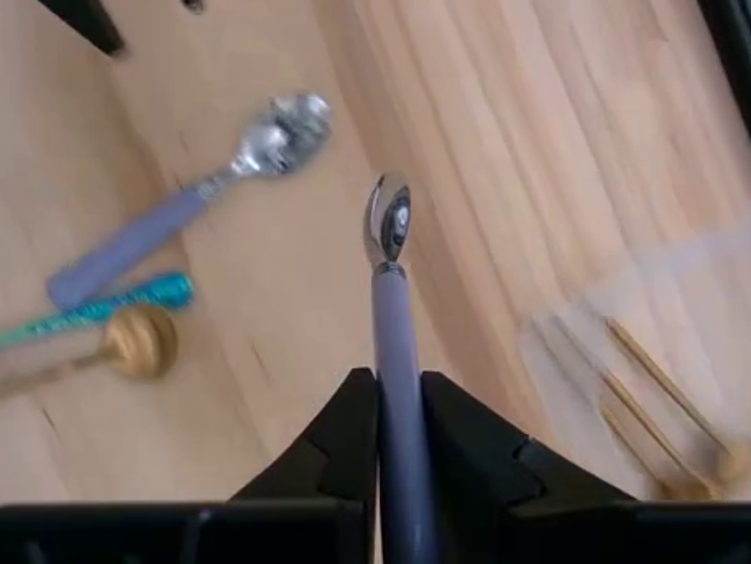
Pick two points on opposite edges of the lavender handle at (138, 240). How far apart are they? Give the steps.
Physical size ≈ 8.9 cm
Edge pixels: (52, 300), (208, 193)
Apparent size = √((208 - 52)² + (300 - 193)²) = 189 px
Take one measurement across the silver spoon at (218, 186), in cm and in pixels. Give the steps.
Physical size ≈ 16.2 cm
Edge pixels: (67, 308), (325, 102)
Apparent size = √((325 - 67)² + (308 - 102)²) = 330 px
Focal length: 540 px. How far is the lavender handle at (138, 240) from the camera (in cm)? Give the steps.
Depth = focal length · physical size / apparent size = 540 · 8.9 / 189 = 25.4 cm
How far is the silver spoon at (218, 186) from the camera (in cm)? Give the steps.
Depth = focal length · physical size / apparent size = 540 · 16.2 / 330 = 26.5 cm
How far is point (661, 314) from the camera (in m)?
0.34
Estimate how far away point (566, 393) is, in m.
0.32
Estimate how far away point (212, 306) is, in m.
0.27
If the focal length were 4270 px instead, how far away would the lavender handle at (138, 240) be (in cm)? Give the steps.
Depth = focal length · physical size / apparent size = 4270 · 8.9 / 189 = 201.1 cm
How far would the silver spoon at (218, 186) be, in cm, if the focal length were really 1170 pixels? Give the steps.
Depth = focal length · physical size / apparent size = 1170 · 16.2 / 330 = 57.4 cm
